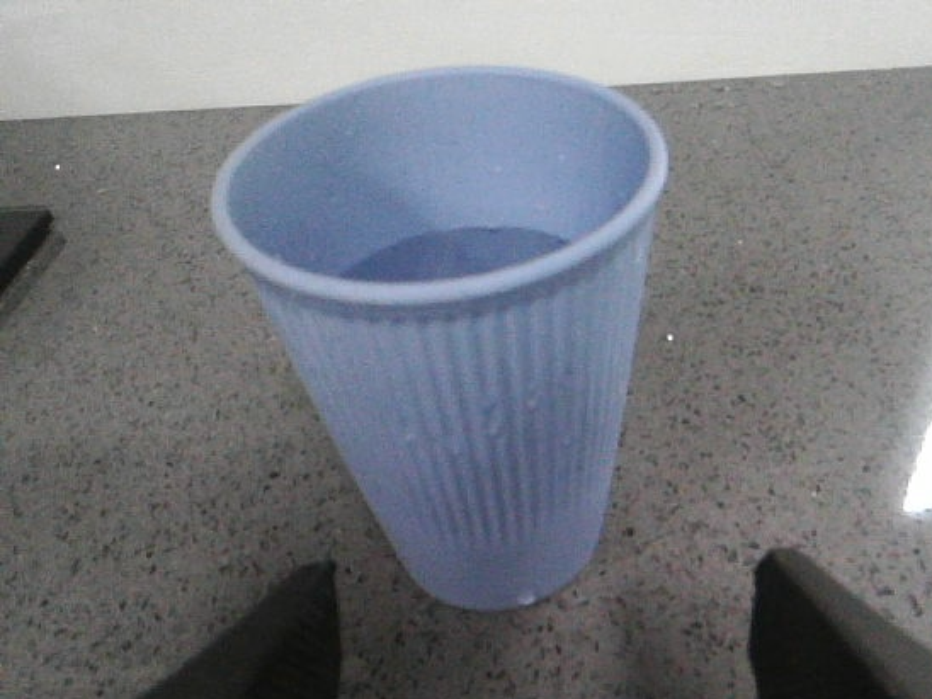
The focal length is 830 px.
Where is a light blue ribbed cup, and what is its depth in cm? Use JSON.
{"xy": [466, 386], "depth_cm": 14.2}
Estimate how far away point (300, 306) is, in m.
0.136
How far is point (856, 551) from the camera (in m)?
0.213
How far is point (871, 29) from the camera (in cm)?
41.8
